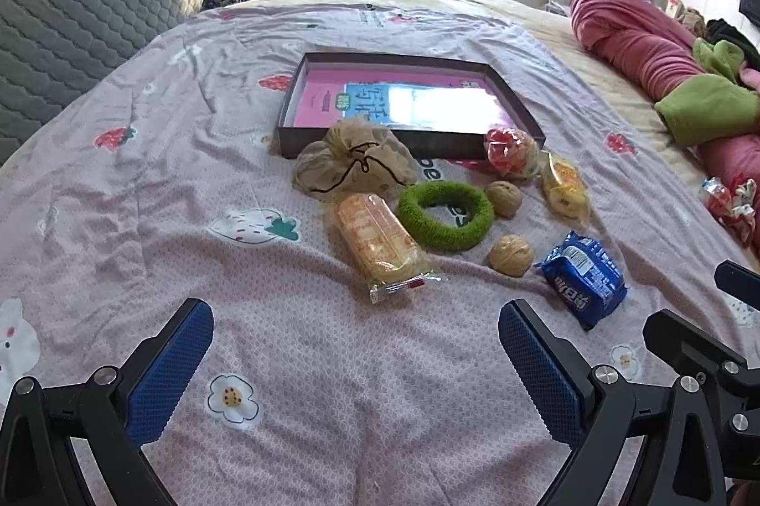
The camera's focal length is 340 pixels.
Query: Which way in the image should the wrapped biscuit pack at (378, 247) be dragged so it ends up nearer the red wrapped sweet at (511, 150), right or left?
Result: Right.
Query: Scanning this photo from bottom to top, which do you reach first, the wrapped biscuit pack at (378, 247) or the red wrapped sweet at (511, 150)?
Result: The wrapped biscuit pack.
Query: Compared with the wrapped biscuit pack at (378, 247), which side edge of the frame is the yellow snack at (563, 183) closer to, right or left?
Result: Right.
